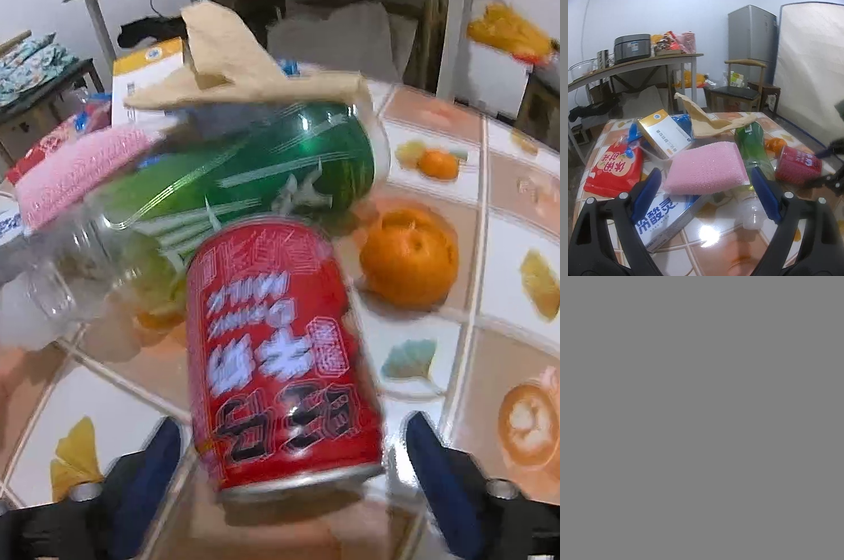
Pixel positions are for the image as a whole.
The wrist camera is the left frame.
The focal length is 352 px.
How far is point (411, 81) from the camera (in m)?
1.037
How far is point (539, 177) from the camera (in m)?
0.231
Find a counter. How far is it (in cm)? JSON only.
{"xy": [522, 298], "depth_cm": 17.3}
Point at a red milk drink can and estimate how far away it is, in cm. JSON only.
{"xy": [283, 349], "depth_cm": 10.0}
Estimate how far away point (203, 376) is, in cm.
10.7
